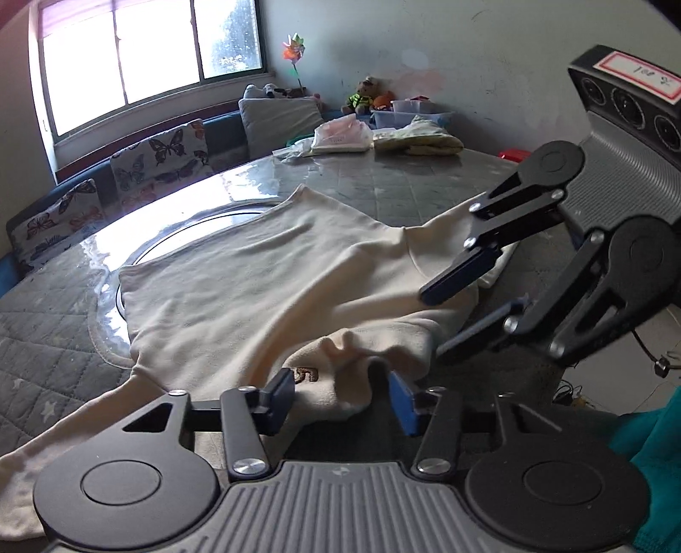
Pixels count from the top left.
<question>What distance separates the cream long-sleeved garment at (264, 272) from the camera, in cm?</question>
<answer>30.4 centimetres</answer>
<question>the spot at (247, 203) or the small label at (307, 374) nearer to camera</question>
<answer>The small label at (307, 374)</answer>
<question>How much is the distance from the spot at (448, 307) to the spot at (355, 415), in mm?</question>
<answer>100 millimetres</answer>
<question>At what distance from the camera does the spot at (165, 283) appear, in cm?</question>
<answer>30.6 centimetres</answer>
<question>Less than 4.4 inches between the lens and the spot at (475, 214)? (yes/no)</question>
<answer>No</answer>
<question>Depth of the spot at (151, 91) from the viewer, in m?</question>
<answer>1.891 metres</answer>
